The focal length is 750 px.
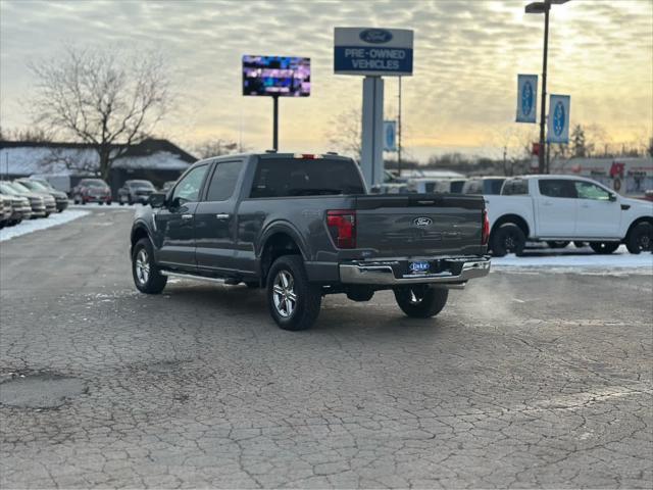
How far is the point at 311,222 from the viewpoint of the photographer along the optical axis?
7.85m

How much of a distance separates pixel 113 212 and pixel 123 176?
3447 centimetres

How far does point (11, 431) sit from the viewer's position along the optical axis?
484 cm

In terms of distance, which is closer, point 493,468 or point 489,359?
point 493,468

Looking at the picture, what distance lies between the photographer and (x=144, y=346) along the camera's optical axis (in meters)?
7.37

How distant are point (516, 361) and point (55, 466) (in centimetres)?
416

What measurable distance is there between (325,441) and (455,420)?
98 centimetres

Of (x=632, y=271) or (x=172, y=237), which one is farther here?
(x=632, y=271)

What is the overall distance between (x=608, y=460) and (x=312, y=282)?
4.06 m

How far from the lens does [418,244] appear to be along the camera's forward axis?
7938 millimetres

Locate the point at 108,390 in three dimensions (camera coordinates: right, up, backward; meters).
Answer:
(-1.68, -1.12, -5.80)

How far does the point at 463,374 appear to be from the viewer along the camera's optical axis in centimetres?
637

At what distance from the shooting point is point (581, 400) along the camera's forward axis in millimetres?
5598

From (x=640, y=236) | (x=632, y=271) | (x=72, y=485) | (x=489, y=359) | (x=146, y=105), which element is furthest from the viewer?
(x=146, y=105)

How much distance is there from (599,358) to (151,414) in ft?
13.6

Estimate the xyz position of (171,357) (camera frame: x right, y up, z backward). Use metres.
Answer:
(-1.42, -1.03, -6.90)

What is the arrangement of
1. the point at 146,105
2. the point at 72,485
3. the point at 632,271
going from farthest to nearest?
the point at 146,105 > the point at 632,271 > the point at 72,485

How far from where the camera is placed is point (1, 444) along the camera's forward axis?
4.60 meters

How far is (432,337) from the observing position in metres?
7.91

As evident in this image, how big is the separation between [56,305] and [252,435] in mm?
5886

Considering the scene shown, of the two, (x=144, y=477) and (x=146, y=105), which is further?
(x=146, y=105)

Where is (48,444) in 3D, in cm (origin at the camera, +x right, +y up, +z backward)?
(-170, -122, -460)

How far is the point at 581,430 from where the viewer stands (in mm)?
4934
